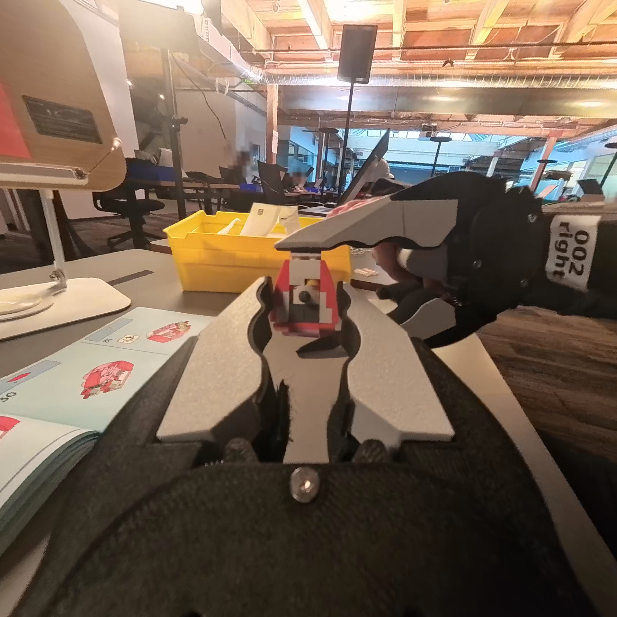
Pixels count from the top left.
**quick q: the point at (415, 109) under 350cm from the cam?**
No

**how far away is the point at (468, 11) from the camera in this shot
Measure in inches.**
151.7in

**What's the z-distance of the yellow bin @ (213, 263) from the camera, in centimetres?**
41.2cm

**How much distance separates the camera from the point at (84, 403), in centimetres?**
20.7cm

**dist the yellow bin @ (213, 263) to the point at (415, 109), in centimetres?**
633.1cm

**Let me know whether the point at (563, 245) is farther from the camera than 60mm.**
Yes

